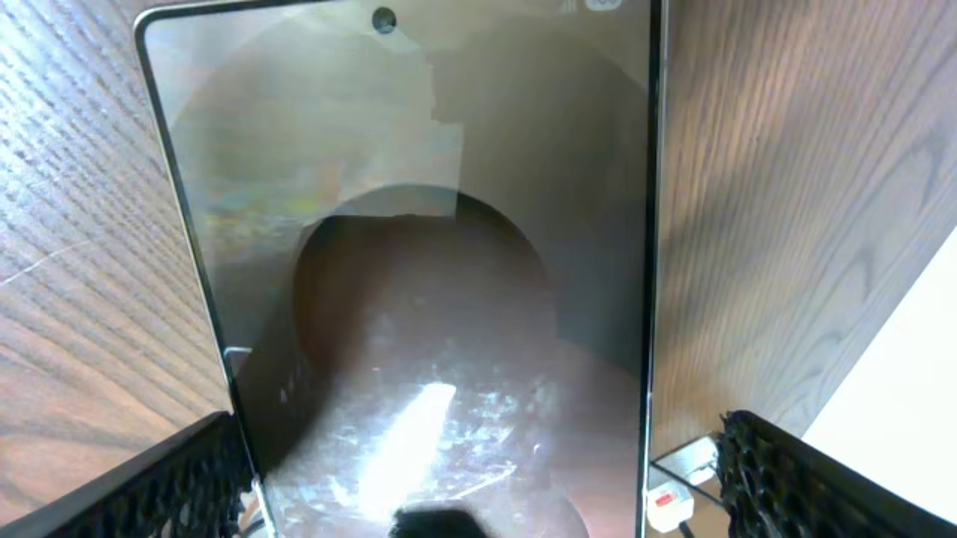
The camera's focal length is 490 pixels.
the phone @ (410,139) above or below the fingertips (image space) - Above.
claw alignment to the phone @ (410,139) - Left: 0.9 cm and up: 5.8 cm.
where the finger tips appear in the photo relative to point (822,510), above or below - Above.
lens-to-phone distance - 7.0 cm.
